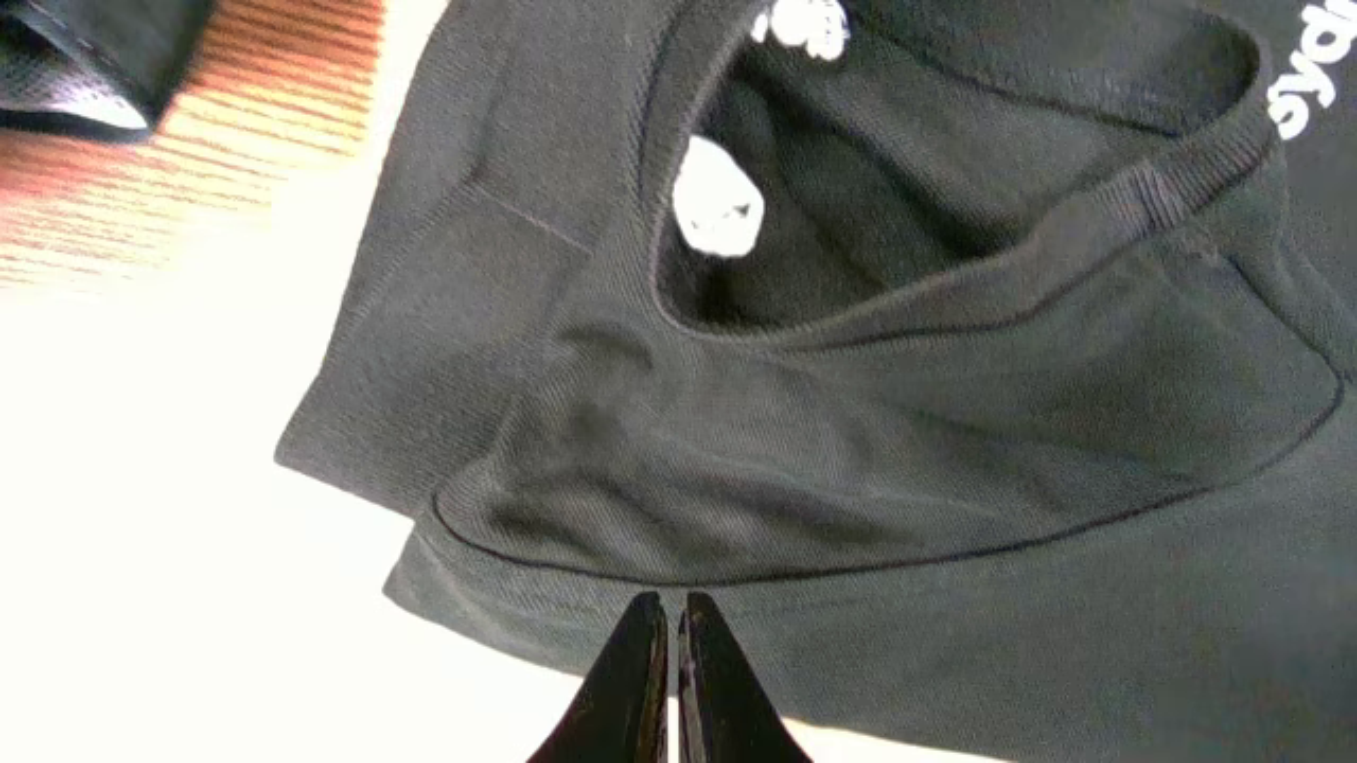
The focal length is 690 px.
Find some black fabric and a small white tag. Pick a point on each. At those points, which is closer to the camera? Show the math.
Black fabric: pixel (963, 427), depth ≈ 14.1 cm
Small white tag: pixel (717, 200), depth ≈ 10.9 cm
Comparison: 10.9 < 14.1
Closer to the camera: small white tag
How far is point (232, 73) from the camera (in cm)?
14.1
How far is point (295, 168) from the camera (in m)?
0.146
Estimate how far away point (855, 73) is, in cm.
11.5
